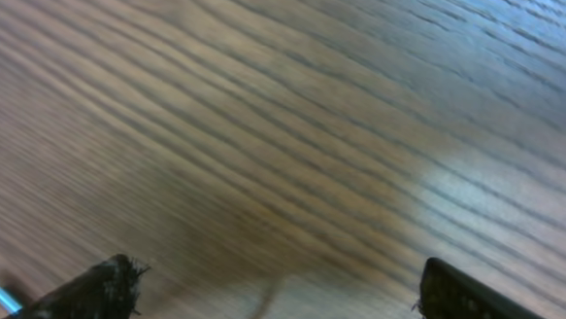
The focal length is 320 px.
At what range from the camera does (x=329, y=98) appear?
0.437ft

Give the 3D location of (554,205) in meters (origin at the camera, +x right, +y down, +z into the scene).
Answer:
(0.108, 0.018, 0.124)

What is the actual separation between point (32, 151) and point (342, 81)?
0.524 feet

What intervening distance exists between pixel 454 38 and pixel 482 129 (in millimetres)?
38

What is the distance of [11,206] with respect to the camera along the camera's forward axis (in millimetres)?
168

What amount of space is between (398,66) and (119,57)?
0.125 meters

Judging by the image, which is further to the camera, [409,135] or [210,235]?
[210,235]

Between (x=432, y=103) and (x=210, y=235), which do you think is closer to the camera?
(x=432, y=103)

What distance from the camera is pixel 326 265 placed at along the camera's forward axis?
143 millimetres

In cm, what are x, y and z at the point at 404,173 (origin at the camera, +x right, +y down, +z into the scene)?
(5.1, 0.6, 13.2)

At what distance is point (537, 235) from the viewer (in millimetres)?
126

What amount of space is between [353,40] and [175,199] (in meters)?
0.108

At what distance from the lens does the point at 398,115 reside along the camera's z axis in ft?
0.425

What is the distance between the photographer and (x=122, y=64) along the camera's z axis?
14.7 centimetres

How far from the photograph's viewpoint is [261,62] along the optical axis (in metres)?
0.136

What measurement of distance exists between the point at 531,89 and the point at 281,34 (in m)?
0.101

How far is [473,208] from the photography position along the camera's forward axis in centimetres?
12.9

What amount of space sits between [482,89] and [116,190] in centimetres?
17.0

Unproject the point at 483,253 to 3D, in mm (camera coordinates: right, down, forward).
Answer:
(84, 39, 131)

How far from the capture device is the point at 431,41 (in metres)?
0.124
